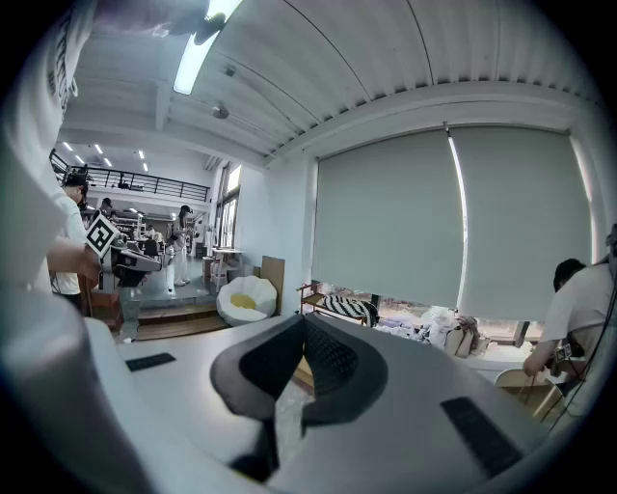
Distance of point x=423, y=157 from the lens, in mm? 1099 mm
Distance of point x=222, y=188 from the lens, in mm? 5204 mm
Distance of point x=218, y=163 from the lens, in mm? 4929 mm
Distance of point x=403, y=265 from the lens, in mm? 1258 mm
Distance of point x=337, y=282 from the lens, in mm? 1726 mm
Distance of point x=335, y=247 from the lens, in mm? 1774 mm
